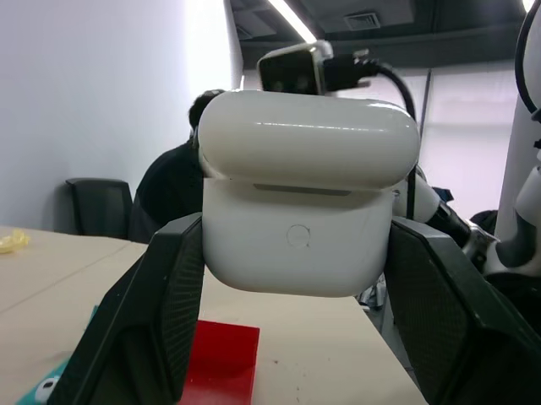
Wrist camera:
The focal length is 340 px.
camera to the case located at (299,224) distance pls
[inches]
3 in
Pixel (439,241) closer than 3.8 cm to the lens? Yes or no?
no
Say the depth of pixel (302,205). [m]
0.08 m
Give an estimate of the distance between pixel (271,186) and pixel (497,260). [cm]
33 cm
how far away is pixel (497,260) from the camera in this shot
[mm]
320 mm
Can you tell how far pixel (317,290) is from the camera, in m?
0.09 m
